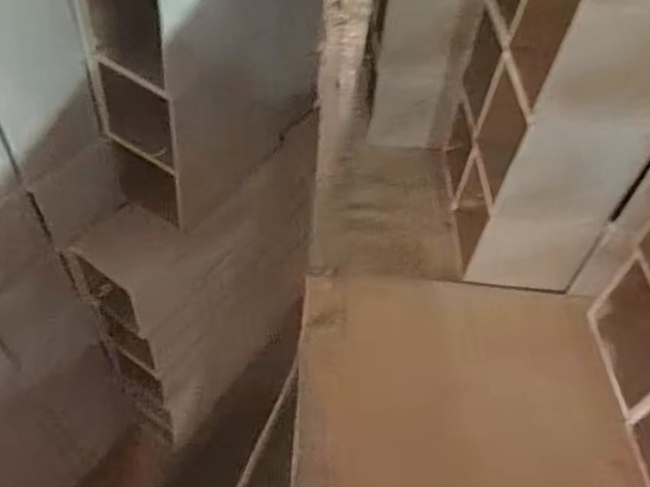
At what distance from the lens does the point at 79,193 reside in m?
0.688

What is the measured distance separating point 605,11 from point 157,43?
1.308 ft

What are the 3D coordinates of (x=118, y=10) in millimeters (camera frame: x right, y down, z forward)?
(-199, -225, 539)

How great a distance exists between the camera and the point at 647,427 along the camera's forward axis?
52.9 cm

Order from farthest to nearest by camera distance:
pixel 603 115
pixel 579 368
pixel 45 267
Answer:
pixel 45 267
pixel 579 368
pixel 603 115

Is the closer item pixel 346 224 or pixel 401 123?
pixel 346 224

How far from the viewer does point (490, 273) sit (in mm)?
612

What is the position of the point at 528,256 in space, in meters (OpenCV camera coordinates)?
(0.206, 0.011, 0.588)

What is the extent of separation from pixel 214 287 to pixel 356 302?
362 mm

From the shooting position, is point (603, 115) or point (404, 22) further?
point (404, 22)

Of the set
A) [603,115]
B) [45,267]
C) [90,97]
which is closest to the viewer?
[603,115]

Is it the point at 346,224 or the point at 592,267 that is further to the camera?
the point at 346,224

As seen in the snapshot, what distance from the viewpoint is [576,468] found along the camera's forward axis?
1.723 ft

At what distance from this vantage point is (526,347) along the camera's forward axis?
569mm

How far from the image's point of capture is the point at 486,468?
1.811 feet

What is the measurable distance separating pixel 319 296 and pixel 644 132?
0.330m

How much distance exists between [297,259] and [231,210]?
29.5 centimetres

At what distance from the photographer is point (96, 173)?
693 mm

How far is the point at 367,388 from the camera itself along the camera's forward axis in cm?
57.8

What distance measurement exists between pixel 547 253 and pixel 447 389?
168 millimetres

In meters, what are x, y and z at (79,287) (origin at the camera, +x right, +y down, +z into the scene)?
(-0.317, 0.055, 0.752)

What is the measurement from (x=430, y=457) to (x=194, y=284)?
422 millimetres

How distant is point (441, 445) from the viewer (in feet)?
1.862
